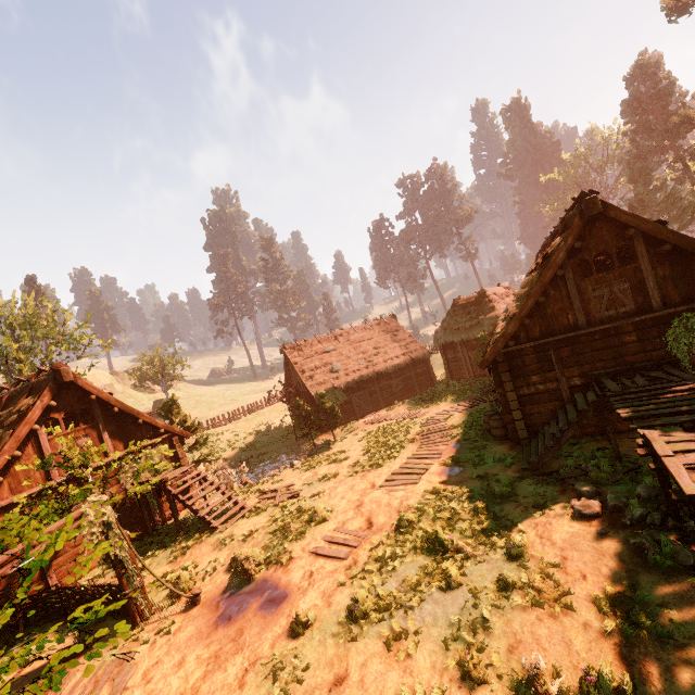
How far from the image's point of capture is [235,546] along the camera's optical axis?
39.2 ft

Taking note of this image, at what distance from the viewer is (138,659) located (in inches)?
316

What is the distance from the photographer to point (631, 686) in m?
4.48

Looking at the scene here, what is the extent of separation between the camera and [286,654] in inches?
272

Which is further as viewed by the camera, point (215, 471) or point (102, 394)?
point (215, 471)

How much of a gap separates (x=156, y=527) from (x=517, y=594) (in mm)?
15316

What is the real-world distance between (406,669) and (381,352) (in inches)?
1069

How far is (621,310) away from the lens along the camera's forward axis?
1166 centimetres

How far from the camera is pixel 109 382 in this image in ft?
193

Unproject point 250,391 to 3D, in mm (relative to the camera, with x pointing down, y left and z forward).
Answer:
(7906, 17472, 62469)

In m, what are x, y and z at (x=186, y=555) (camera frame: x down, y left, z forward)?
(7.24, 5.61, 12.09)

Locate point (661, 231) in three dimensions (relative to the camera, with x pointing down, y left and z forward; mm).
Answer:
(-3502, -9520, 10523)

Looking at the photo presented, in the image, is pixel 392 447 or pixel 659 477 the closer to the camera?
pixel 659 477

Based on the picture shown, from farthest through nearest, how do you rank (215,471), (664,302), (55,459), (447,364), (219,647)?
(447,364), (215,471), (55,459), (664,302), (219,647)

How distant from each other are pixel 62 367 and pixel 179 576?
362 inches

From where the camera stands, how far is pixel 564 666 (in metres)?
5.20

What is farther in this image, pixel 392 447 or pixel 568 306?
pixel 392 447

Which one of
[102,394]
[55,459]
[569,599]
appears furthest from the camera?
[102,394]

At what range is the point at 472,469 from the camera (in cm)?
1244

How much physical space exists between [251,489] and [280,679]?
42.2 feet

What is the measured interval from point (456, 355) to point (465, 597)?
907 inches

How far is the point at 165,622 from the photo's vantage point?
9.02m

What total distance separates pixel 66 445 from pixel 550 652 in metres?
13.1
